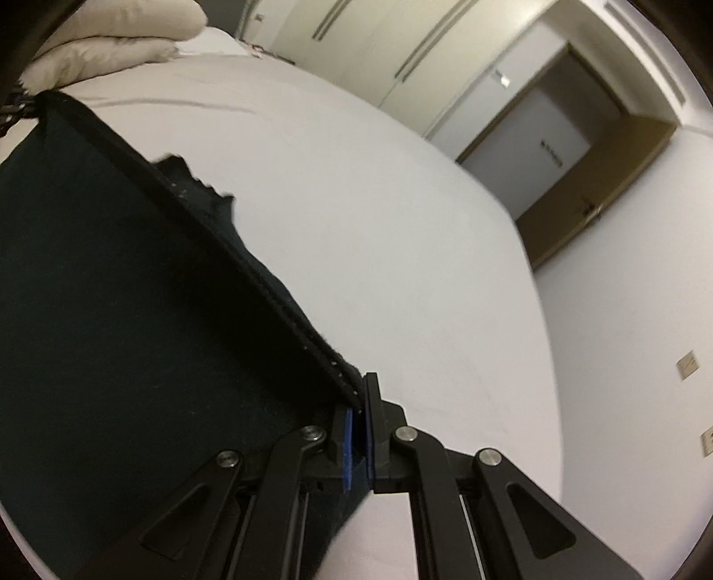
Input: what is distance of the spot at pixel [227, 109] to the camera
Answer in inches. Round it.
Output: 14 inches
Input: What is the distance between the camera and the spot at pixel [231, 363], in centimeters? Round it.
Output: 14 centimeters
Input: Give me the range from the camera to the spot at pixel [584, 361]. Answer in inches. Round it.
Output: 42 inches
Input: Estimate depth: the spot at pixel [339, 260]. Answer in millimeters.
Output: 266 millimeters
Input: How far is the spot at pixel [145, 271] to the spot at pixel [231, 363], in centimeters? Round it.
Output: 8 centimeters
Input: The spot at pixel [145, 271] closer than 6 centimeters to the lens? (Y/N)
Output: N
